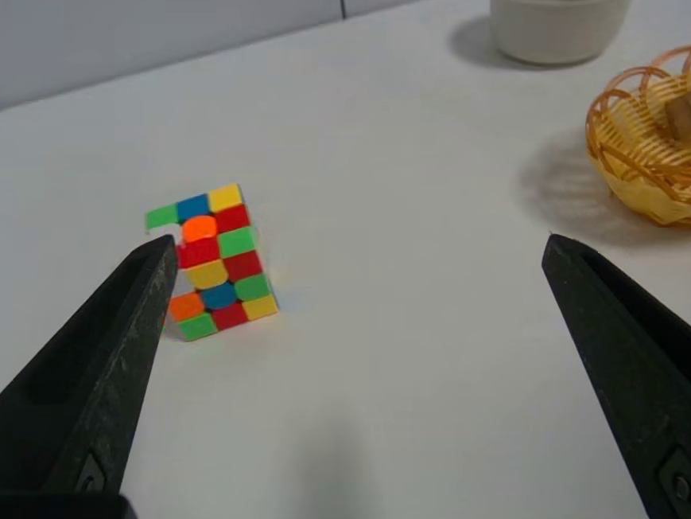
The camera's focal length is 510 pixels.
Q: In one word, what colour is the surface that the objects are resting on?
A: white
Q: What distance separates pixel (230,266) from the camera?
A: 10.1 inches.
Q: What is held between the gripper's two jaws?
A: nothing
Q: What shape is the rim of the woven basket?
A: round with looped edges
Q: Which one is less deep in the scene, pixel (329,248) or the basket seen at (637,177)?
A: The basket seen at (637,177).
